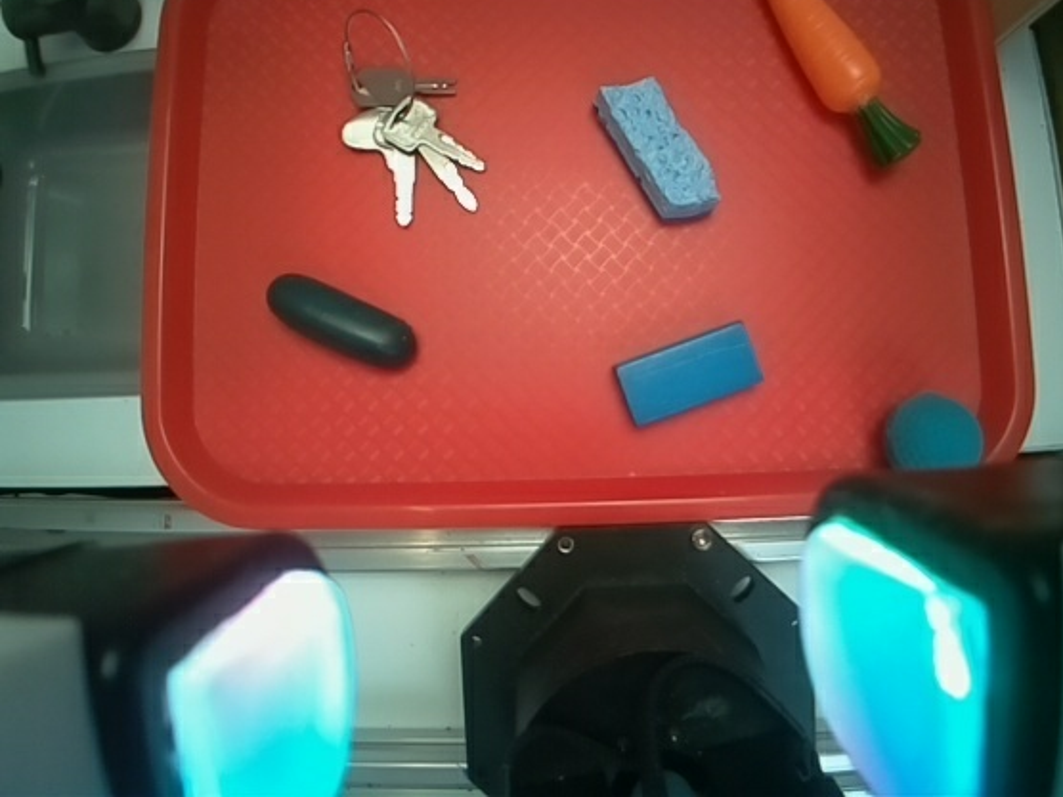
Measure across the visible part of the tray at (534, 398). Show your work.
Real size ≈ 41.1 cm
Opposite edges: (148, 219), (1014, 202)
Apparent size = √((1014 - 148)² + (219 - 202)²) = 866 px
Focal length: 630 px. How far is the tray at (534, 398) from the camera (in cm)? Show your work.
Distance from the camera = focal length · real size / apparent size = 630 · 41.1 / 866 = 29.9 cm
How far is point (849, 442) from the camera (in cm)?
29.5
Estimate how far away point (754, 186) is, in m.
0.303
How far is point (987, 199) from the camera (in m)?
0.299
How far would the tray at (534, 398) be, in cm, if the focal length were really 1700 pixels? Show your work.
Distance from the camera = focal length · real size / apparent size = 1700 · 41.1 / 866 = 80.7 cm
